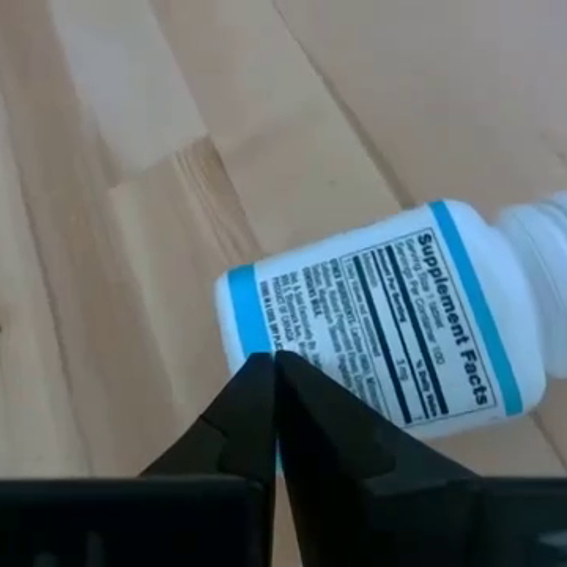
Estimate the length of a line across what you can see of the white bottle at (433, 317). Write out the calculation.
Real size ≈ 4.6 cm
Opposite edges: (405, 211), (463, 429)
Size in pixels = sqrt((463 - 405)^2 + (429 - 211)^2) = 226 px
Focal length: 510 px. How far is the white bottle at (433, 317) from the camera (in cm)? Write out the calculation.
Distance = focal length * real size / size in pixels = 510 * 4.6 / 226 = 10.4 cm
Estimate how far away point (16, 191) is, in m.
0.199
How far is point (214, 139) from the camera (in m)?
0.175
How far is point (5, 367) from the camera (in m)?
0.175
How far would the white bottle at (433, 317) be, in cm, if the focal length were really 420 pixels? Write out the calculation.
Distance = focal length * real size / size in pixels = 420 * 4.6 / 226 = 8.5 cm
